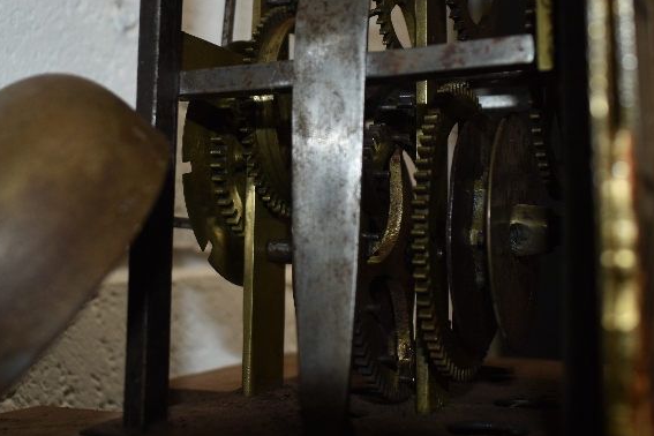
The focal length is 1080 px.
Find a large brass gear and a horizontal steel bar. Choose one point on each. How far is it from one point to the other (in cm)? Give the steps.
Large brass gear: pixel (430, 239), depth ~ 38.0 cm
Horizontal steel bar: pixel (376, 66), depth ~ 35.1 cm
Offset in the image plane ~ 6.3 cm
Depth offset = 38.0 - 35.1 = 2.9 cm
Total distance = sqrt(offset in the image plane**2 + depth offset**2) = sqrt(6.3**2 + 2.9**2) = 6.9 cm
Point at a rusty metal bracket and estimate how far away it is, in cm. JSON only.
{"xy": [327, 198], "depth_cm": 35.2}
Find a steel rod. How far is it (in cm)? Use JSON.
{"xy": [156, 111], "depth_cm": 37.7}
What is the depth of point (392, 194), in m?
0.402
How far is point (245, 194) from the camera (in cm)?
42.3
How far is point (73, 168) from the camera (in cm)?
30.7
